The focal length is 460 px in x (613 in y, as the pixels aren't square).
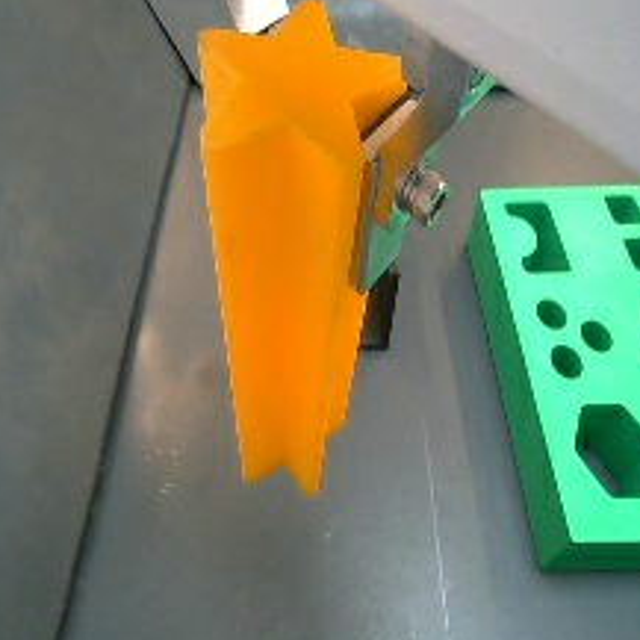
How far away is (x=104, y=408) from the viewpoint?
355mm

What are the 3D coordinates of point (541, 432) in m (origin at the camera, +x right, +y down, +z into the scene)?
(0.147, 0.056, 0.314)

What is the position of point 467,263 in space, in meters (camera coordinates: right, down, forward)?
(0.139, -0.040, 0.441)

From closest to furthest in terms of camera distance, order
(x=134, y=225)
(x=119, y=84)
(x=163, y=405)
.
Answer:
(x=163, y=405), (x=134, y=225), (x=119, y=84)

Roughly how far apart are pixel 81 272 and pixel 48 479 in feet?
0.425

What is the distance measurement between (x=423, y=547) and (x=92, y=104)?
16.41 inches

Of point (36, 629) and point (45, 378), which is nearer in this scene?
point (36, 629)

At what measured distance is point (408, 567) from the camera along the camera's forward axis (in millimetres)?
319

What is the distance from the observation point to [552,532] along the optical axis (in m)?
0.301

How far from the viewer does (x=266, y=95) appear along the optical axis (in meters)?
0.123

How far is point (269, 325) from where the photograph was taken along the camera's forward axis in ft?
0.534

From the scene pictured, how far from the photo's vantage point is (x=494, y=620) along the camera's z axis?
30.5cm

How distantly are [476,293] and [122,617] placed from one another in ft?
1.124

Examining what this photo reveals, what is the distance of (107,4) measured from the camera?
489 millimetres

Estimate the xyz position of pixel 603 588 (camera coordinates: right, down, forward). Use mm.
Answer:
(187, 133, 315)

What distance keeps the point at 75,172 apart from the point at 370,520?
13.08 inches

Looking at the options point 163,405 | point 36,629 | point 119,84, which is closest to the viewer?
point 36,629

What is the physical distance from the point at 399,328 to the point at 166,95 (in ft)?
1.123

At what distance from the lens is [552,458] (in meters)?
0.302

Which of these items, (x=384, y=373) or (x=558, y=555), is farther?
(x=384, y=373)

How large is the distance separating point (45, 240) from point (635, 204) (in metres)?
0.499

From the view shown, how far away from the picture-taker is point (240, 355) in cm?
16.8

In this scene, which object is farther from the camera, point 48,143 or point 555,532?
point 48,143
